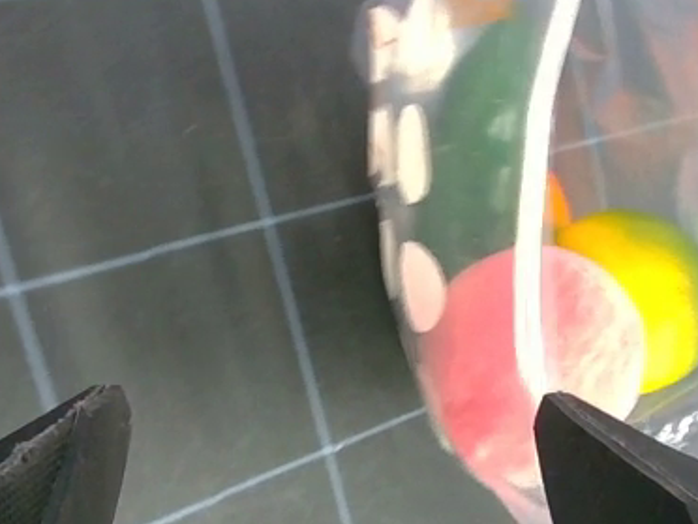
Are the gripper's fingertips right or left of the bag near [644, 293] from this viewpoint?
left

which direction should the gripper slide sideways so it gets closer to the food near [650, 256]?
right

